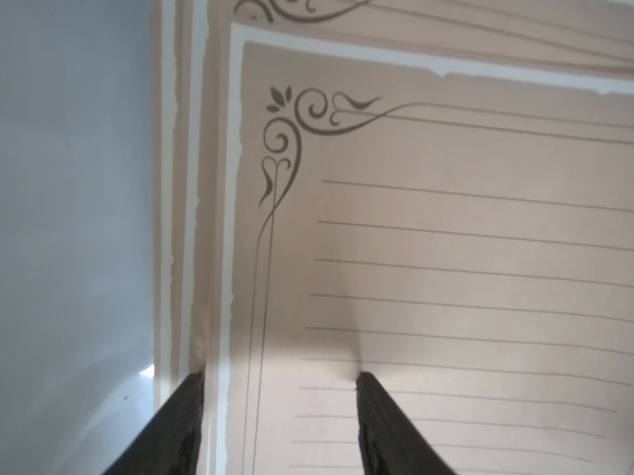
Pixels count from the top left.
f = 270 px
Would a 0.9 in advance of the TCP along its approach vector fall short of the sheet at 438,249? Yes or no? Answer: No
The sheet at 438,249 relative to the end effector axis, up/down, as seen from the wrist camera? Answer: 1.8 in up
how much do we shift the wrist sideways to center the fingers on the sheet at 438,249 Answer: 2.0 in right
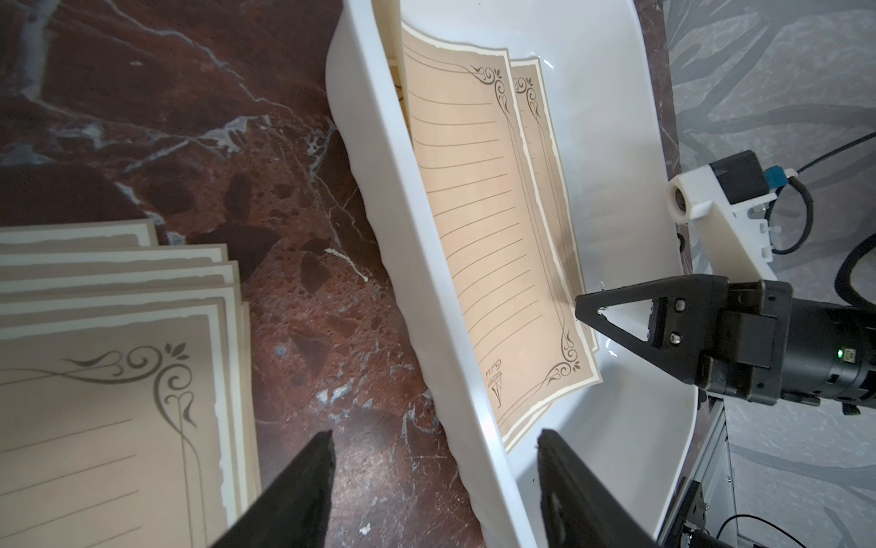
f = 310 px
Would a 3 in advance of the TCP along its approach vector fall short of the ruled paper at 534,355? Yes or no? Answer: Yes
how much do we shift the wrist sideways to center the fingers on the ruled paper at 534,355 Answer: 3.1 in right
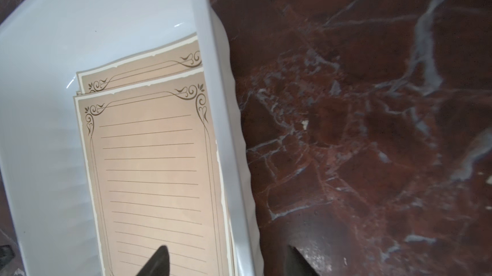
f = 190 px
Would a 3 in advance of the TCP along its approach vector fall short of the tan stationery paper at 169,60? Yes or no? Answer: Yes
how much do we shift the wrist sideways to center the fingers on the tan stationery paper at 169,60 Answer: 2.0 in left
